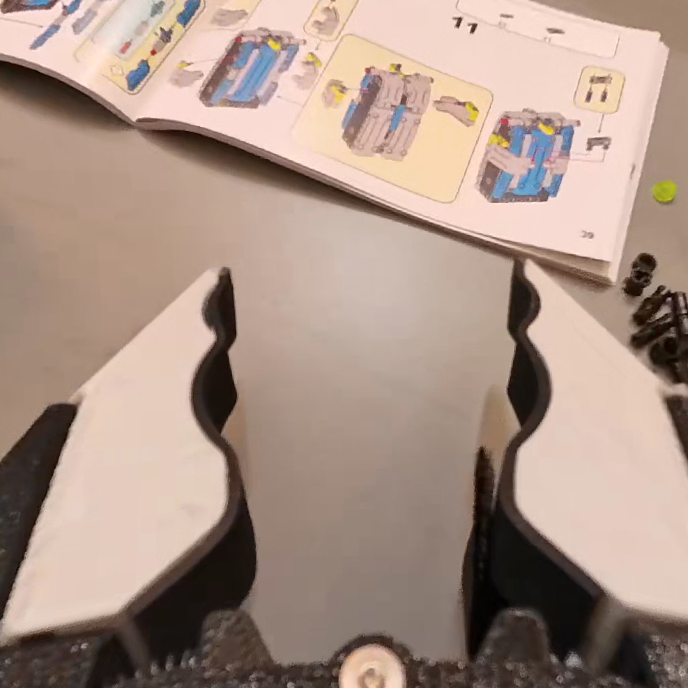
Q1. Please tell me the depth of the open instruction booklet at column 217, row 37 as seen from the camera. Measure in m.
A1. 0.222 metres.

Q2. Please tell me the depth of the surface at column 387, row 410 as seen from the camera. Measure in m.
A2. 0.175 metres.

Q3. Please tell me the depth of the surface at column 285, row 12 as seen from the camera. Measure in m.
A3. 0.223 metres.

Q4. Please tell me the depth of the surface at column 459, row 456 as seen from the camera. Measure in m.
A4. 0.169 metres.

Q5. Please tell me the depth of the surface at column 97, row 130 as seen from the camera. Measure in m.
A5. 0.219 metres.

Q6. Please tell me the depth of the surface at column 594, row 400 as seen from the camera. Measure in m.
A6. 0.087 metres.

